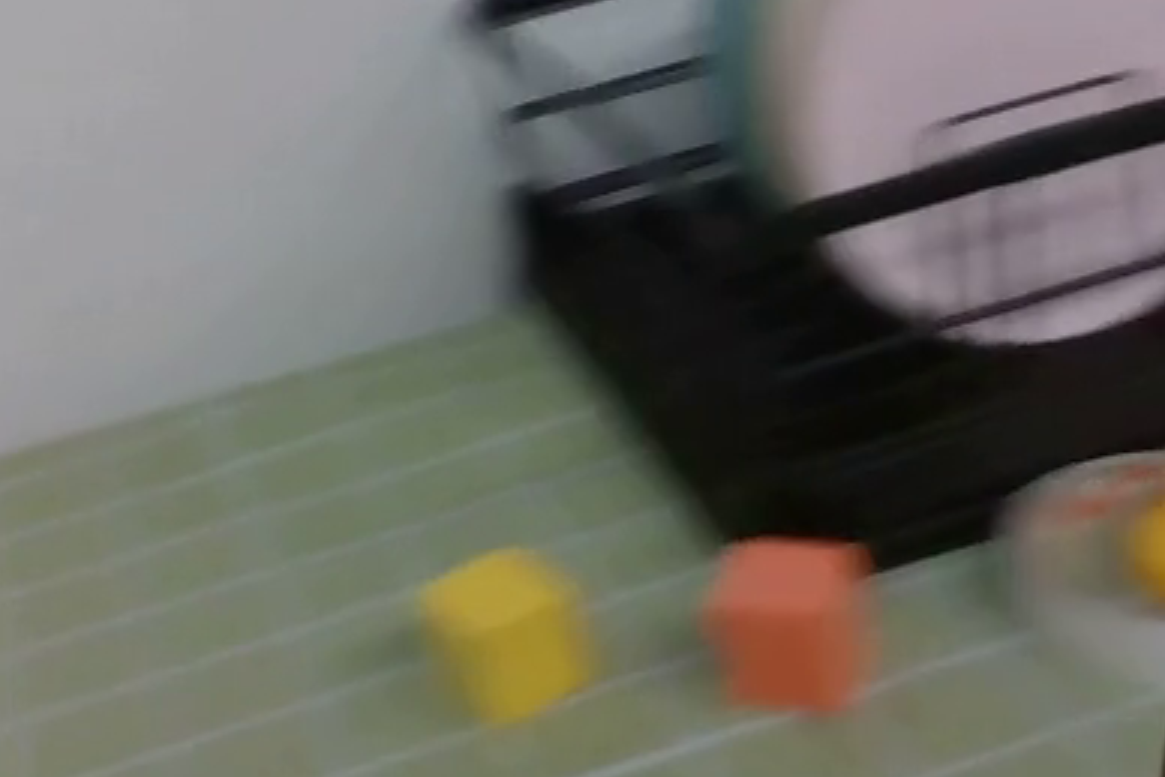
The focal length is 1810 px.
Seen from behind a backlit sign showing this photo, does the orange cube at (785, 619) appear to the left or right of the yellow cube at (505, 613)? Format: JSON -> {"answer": "left"}
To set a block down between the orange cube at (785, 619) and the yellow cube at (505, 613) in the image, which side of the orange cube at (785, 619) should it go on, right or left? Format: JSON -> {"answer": "left"}
